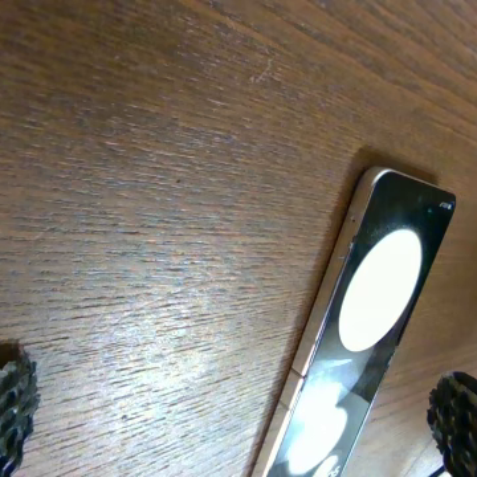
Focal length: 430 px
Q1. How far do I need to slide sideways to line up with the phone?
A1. 6.2 centimetres right.

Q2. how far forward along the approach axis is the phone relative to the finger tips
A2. 8.2 centimetres.

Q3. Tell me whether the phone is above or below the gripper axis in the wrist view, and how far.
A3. 1.0 centimetres up.

